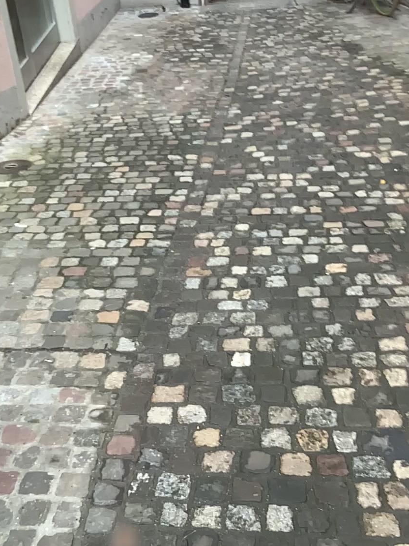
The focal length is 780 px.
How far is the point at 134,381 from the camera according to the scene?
106 inches

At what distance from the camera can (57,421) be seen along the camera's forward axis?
2495 millimetres

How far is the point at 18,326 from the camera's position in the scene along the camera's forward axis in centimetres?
300

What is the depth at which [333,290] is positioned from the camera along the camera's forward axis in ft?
10.4

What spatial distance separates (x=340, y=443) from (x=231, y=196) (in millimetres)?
2006

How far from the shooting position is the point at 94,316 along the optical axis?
307 cm

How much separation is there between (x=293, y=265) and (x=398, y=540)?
5.08 ft

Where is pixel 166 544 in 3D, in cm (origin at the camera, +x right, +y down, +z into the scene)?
(-10, 69, 204)

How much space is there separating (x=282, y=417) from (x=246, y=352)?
1.29 ft

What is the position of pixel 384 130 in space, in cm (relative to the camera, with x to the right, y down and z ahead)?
(115, -91, 494)

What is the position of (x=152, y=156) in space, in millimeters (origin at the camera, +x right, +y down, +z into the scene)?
(-325, -723, 4769)

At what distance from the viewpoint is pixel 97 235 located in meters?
3.73

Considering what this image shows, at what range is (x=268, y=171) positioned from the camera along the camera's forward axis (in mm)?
4412

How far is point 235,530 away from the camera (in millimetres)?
2072

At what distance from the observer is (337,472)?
2.24m
